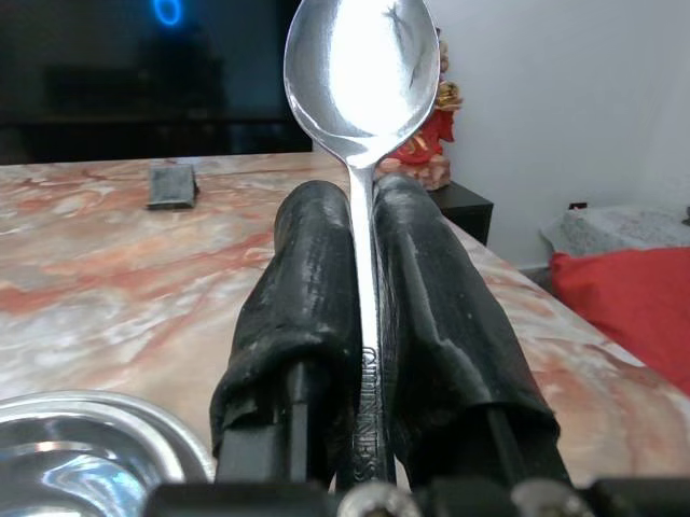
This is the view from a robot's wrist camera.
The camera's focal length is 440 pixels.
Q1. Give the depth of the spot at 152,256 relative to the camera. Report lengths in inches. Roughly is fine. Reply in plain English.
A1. Estimated at 18 inches.

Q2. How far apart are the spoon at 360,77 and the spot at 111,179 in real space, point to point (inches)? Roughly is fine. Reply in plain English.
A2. Around 29 inches, point to point.

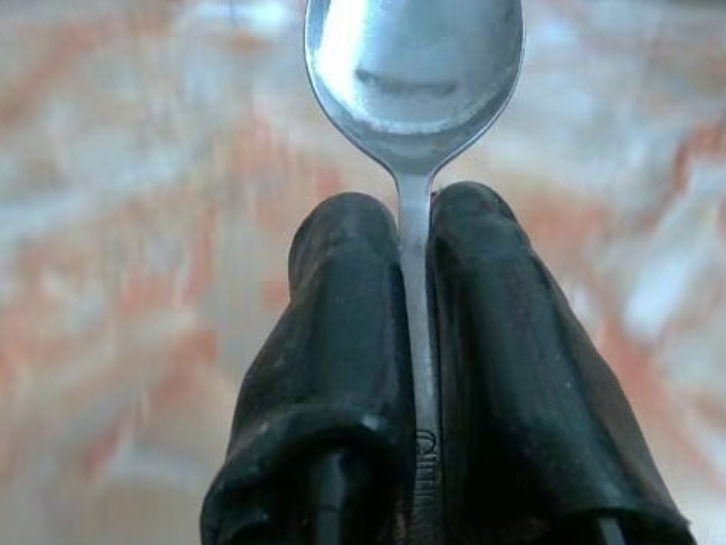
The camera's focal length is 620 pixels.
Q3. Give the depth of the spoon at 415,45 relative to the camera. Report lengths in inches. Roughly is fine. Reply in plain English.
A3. Estimated at 4 inches.

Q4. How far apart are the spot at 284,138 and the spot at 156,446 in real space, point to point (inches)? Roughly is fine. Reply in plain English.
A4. Around 9 inches, point to point.

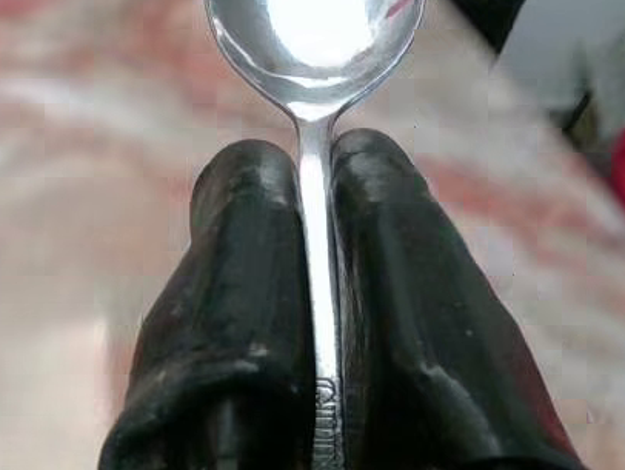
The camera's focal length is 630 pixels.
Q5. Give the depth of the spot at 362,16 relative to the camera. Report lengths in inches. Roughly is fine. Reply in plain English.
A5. Estimated at 4 inches.

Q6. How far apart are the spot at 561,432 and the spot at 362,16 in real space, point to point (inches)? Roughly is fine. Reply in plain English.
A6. Around 3 inches, point to point.

